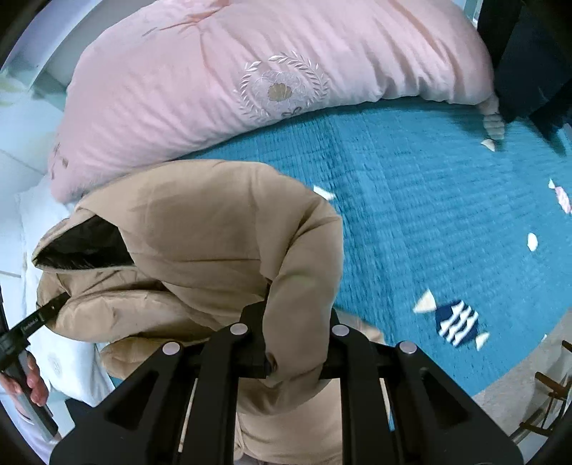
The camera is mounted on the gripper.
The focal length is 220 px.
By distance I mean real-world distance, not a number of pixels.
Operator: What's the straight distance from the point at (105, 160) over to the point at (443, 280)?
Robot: Around 24.9 inches
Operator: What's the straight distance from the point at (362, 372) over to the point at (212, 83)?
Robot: Around 14.2 inches
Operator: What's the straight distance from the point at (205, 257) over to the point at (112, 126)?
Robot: Around 14.4 inches
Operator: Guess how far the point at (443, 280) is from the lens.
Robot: Around 9.9 inches
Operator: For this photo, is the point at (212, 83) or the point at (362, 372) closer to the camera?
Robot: The point at (362, 372)
